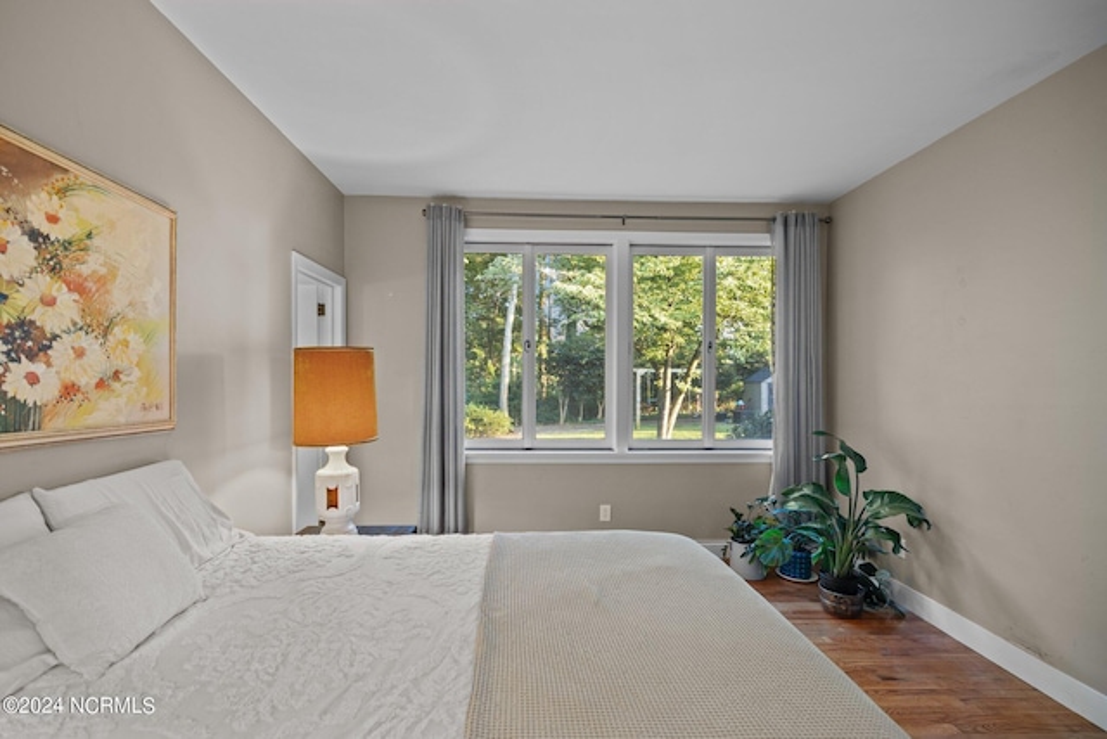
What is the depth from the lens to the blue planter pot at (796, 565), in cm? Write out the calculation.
Edge pixels: (776, 571), (814, 572)
Real span parallel to the image plane: about 24.6 cm
Span in pixels = sqrt((814 - 776)^2 + (572 - 571)^2) = 38 px
Focal length: about 490 px
Distance = focal length * real span / span in pixels = 490 * 24.6 / 38 = 317.2 cm
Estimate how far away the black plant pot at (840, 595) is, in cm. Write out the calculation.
Edge pixels: (840, 575), (841, 618)
Real span parallel to the image plane: about 24.0 cm
Span in pixels = sqrt((841 - 840)^2 + (618 - 575)^2) = 43 px
Distance = focal length * real span / span in pixels = 490 * 24.0 / 43 = 273.5 cm
